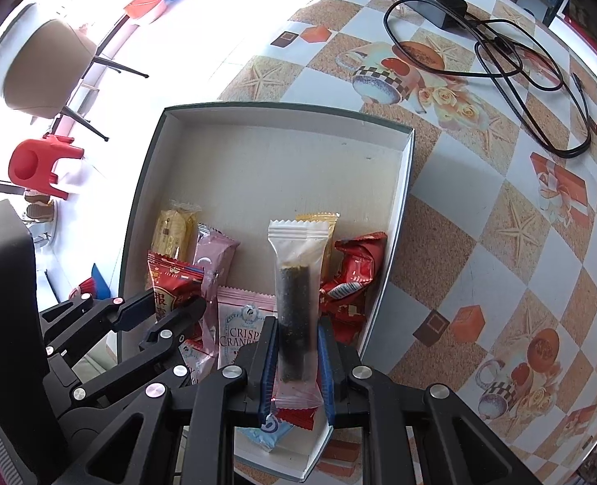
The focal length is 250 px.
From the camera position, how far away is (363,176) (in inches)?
7.16

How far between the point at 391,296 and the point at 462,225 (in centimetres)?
8.1

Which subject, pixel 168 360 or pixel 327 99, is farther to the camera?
pixel 327 99

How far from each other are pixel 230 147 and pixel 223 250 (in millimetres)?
93

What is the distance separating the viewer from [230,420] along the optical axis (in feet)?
0.19

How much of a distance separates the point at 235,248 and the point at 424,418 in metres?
0.17

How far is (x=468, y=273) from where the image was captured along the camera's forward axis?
16.3 centimetres

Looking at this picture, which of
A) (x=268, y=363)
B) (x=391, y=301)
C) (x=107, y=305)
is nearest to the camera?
(x=268, y=363)

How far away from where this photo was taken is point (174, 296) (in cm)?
13.9

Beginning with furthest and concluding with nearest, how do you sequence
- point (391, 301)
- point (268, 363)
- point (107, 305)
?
point (391, 301) > point (107, 305) > point (268, 363)

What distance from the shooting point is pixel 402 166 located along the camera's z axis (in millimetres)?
167

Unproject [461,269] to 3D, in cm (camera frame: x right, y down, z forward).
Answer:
(12.5, 1.9, 16.4)

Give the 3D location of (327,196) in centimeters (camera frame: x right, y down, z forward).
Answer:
(2.1, -3.4, 18.6)

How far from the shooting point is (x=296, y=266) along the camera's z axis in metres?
0.11

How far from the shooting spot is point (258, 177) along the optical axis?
19.9 centimetres

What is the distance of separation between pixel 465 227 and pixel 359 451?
0.22 meters

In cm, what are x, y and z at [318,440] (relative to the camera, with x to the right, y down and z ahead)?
(1.8, 17.3, 17.2)

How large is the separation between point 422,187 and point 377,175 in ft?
0.12

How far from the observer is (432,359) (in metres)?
0.16

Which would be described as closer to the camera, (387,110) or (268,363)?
(268,363)

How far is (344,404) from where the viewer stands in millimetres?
65

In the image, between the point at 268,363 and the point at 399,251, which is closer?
the point at 268,363

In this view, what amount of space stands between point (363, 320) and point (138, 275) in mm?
208
